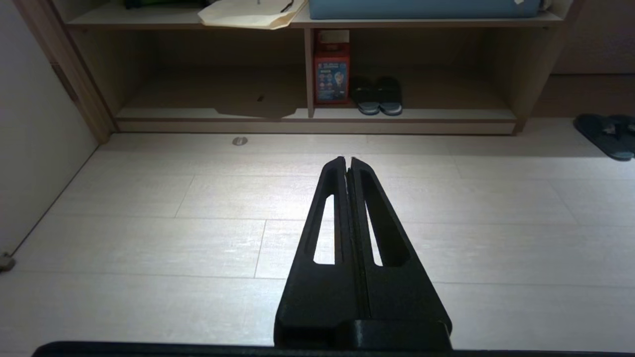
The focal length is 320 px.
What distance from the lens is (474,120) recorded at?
122.8cm

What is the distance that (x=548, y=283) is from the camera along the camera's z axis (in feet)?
2.650

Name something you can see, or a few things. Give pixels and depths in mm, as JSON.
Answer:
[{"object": "slippers", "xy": [604, 134], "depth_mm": 1222}, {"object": "shoe shelf", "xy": [446, 113], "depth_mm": 1259}]

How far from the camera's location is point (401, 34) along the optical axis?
1.481 meters

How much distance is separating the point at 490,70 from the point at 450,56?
0.676ft

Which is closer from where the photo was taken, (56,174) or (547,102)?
(56,174)

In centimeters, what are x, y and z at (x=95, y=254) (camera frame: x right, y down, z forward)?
(-62.9, 20.8, 89.7)

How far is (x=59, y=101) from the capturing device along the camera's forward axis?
42.10 inches

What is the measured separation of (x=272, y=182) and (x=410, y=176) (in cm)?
46.6

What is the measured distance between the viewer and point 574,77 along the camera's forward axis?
1.581 metres

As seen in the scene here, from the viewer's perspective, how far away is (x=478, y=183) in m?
1.073

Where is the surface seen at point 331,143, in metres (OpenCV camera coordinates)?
(0.045, -0.143, 1.245)

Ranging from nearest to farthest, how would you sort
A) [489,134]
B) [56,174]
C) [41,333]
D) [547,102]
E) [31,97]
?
1. [41,333]
2. [31,97]
3. [56,174]
4. [489,134]
5. [547,102]

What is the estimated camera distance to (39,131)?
3.268ft

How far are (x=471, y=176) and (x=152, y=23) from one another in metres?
1.169

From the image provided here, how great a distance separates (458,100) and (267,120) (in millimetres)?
777

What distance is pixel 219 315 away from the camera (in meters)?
0.768

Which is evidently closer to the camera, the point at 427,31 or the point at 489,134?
the point at 489,134
